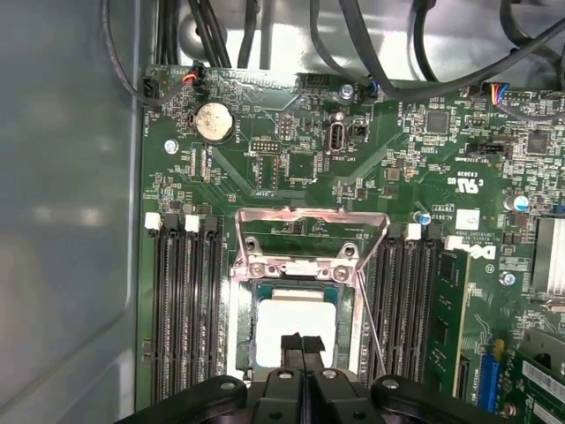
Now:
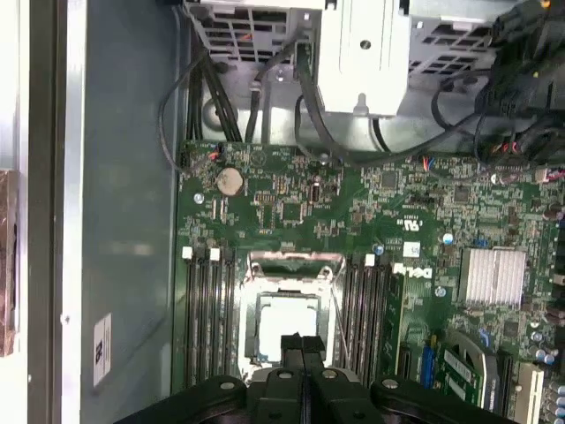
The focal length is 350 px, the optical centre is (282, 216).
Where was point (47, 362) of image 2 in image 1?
out of view
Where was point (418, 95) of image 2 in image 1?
[476, 10]
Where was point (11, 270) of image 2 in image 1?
out of view
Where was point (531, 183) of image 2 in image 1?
out of view
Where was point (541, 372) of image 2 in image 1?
out of view
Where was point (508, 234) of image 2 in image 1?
out of view
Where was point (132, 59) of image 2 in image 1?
out of view
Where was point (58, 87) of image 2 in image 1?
out of view
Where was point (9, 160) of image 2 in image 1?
out of view
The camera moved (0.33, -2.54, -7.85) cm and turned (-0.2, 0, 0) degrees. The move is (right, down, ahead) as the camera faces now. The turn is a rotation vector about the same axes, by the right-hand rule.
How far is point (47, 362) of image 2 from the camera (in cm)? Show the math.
Match in image 1: out of view, so can't triangulate
Estimated depth ≈ 12.7 cm
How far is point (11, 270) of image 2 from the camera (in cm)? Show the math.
Match in image 1: out of view, so can't triangulate
Estimated depth ≈ 29.0 cm
